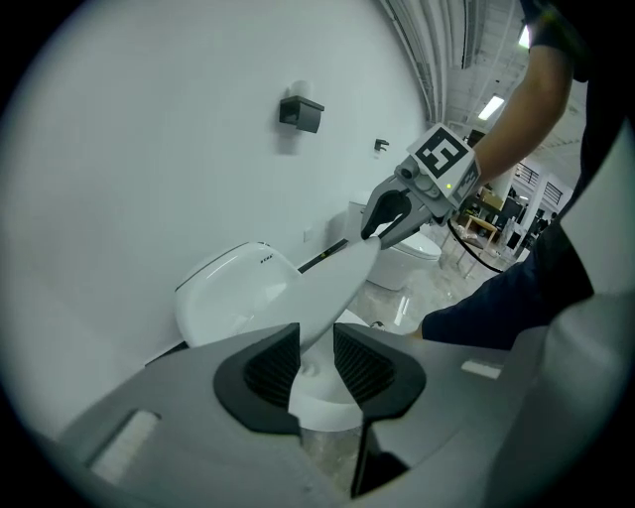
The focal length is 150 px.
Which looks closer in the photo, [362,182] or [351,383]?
[351,383]

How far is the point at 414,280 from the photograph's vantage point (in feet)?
4.219

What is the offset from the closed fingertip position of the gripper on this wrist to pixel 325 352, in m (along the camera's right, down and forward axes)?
(0.018, 0.224, 0.255)

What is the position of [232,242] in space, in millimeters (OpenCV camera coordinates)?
(-385, -41, 637)

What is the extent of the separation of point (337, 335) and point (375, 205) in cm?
21.3

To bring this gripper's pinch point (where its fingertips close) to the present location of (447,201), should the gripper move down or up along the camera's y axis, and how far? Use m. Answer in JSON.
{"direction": "up", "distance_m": 0.121}

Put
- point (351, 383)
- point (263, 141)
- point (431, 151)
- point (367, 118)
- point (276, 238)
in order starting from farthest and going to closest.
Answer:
point (367, 118), point (276, 238), point (263, 141), point (431, 151), point (351, 383)

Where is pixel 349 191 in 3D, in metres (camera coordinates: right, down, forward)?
(0.292, -0.524, 1.250)

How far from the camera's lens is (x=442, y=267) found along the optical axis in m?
1.524

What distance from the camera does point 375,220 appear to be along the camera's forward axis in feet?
0.803

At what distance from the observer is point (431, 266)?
2.945 feet

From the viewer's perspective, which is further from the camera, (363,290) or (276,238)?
(363,290)

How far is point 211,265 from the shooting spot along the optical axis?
0.337 m

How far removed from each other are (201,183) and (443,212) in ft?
2.177

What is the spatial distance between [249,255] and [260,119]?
54.2 centimetres

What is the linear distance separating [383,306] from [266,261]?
93.7 cm

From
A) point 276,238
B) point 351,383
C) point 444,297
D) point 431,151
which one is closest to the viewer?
point 351,383

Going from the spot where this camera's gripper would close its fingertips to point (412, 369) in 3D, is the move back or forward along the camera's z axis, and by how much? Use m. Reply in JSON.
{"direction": "back", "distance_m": 0.063}

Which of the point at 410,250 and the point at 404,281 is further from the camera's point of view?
the point at 404,281

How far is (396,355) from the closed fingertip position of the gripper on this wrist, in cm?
6.0

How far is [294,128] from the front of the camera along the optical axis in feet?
1.947

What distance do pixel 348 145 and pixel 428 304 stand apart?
143.4cm

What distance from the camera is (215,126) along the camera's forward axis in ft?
1.196

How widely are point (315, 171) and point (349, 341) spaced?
920 mm

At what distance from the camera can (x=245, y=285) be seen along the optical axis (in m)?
0.424

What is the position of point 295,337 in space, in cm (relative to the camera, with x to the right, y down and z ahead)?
(-1.5, 6.2, 9.8)

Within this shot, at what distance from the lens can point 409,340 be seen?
67 mm
